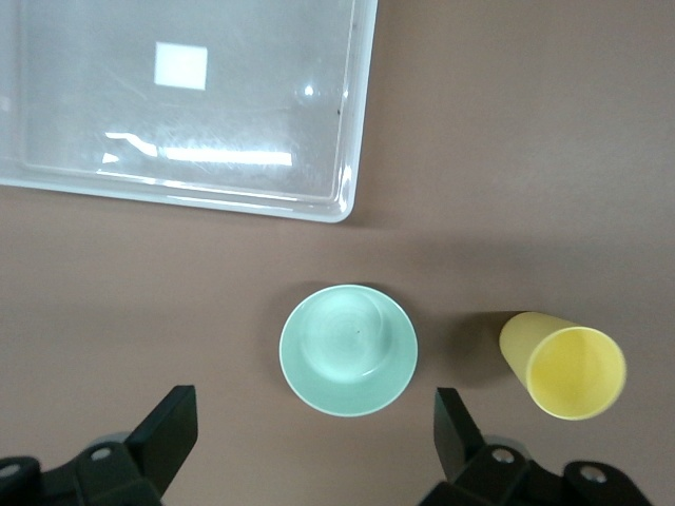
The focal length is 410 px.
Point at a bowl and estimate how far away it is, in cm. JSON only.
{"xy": [347, 349], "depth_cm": 39.7}
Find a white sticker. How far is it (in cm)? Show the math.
Pixel: (180, 63)
Edge pixels: (156, 63), (206, 69)
Apparent size = √((206 − 156)² + (69 − 63)²) = 50 px
Actual size ≈ 4.5 cm
Distance = focal length × actual size / apparent size = 410 × 4.5 / 50 = 36.9 cm
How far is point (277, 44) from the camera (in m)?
0.358
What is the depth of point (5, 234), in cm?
38.1
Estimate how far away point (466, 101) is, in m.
0.367
